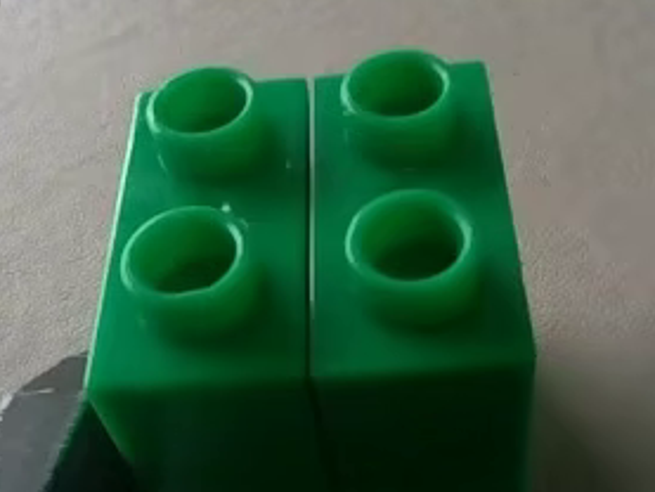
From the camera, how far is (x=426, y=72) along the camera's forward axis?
0.08 meters

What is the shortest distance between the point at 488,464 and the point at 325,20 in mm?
97

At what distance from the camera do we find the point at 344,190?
8.0 centimetres

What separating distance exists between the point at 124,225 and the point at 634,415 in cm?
5.6

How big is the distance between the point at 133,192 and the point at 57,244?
4.7cm

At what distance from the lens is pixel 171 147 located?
8.2 centimetres

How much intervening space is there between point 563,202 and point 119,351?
0.220 ft

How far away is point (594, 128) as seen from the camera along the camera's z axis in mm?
127

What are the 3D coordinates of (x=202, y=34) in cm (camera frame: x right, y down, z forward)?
(-2.1, -3.5, 15.7)

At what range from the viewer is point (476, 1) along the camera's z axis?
151 millimetres

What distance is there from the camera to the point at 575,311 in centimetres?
10.6

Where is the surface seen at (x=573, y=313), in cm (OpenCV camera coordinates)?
(2.8, 0.8, 10.5)

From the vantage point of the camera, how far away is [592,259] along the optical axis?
0.11m

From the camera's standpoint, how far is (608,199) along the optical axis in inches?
4.62

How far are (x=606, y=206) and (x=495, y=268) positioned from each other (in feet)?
0.17

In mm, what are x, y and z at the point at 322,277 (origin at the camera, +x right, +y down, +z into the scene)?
(0, 3, 73)

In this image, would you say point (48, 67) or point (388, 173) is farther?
point (48, 67)

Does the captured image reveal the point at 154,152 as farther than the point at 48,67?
No

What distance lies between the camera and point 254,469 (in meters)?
0.07

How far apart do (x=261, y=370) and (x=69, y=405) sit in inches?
0.78
